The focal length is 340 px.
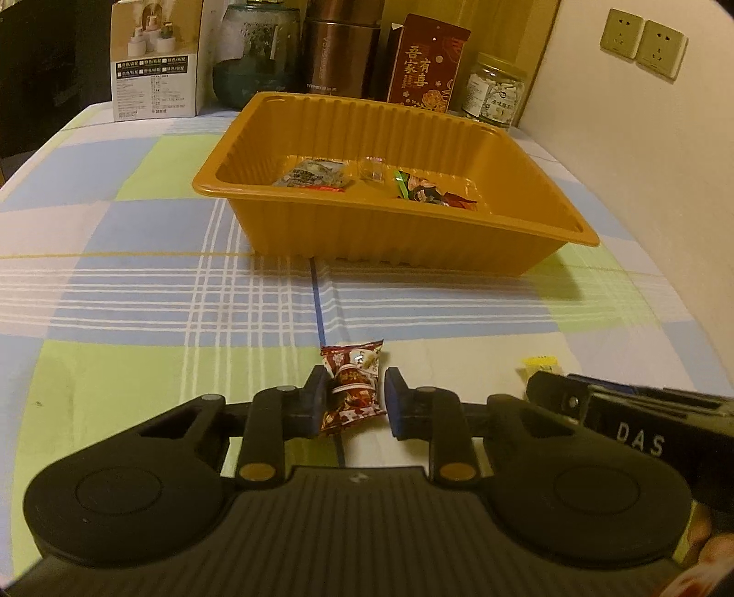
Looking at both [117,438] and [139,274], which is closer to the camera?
[117,438]

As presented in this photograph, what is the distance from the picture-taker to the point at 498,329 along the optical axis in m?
0.214

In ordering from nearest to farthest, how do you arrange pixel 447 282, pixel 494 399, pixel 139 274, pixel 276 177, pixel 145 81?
1. pixel 494 399
2. pixel 139 274
3. pixel 447 282
4. pixel 276 177
5. pixel 145 81

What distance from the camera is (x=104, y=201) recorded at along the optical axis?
0.772ft

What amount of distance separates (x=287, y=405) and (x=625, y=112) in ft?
1.968

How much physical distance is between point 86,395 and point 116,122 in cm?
42.3

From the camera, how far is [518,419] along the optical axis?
3.11 inches

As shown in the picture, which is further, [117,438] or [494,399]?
[494,399]

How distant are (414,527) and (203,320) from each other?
0.168 meters

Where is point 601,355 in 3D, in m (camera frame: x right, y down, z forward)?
(0.188, 0.050, 0.213)

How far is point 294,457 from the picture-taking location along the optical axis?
14.0 centimetres

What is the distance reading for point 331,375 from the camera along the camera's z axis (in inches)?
6.11

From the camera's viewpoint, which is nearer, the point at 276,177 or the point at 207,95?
the point at 276,177

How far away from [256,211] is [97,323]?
11.9 cm

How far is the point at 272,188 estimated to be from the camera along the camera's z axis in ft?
0.548

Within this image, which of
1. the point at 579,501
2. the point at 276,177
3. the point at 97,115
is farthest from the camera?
the point at 97,115

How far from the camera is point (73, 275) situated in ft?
0.582

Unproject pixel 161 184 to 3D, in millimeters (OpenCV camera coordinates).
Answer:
(-179, -96, 265)

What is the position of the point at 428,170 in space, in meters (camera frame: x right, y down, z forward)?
(0.077, -0.131, 0.354)

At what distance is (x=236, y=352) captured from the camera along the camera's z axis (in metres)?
0.172

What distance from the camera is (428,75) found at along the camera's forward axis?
1.439 ft

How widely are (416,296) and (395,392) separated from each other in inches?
4.70

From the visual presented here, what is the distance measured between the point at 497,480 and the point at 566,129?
25.84 inches
